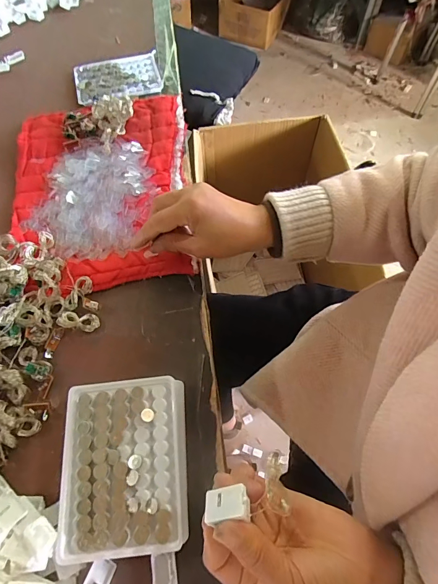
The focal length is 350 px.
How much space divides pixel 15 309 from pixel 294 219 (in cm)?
29.7

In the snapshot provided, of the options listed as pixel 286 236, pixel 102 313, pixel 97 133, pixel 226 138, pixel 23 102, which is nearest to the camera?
pixel 286 236

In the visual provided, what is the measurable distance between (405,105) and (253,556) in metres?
1.883

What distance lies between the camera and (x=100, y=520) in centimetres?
26.7

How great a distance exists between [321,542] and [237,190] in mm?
828

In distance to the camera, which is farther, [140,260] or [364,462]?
[140,260]

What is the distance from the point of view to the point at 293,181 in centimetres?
92.3

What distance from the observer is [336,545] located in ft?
0.738

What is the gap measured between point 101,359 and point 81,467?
10.5 centimetres

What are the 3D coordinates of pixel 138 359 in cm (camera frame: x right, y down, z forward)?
(-8.4, 7.0, 35.8)

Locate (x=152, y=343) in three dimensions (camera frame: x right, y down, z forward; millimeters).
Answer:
(-70, 54, 364)

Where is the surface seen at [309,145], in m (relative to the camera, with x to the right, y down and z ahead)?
(0.224, -0.363, 0.855)

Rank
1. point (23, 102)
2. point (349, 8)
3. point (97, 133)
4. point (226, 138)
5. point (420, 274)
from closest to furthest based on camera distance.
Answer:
point (420, 274), point (97, 133), point (23, 102), point (226, 138), point (349, 8)

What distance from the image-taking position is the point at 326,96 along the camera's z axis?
1.611m

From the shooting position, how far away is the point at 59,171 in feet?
1.484

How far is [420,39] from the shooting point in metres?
1.599

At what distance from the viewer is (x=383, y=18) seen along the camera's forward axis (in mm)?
1677

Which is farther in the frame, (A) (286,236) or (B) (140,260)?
(B) (140,260)

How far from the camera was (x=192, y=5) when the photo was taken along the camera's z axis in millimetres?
1808

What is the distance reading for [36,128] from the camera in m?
0.491

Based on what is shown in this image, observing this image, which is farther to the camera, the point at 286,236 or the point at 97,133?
the point at 97,133

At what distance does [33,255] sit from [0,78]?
15.10 inches

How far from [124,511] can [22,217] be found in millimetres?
353
